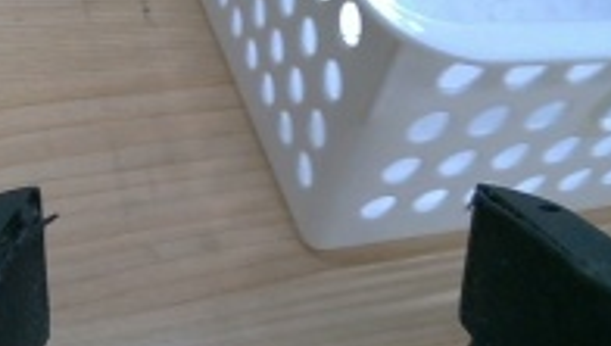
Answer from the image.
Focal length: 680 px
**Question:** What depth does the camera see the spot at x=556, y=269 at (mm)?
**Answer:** 86 millimetres

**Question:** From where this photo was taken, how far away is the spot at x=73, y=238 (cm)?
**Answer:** 17.3 centimetres

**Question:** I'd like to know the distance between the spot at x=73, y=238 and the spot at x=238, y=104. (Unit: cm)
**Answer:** 7.3 centimetres

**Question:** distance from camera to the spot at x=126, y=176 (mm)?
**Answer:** 190 millimetres

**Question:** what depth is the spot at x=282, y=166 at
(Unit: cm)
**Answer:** 19.1 centimetres

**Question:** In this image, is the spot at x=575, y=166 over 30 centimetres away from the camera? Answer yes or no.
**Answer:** No

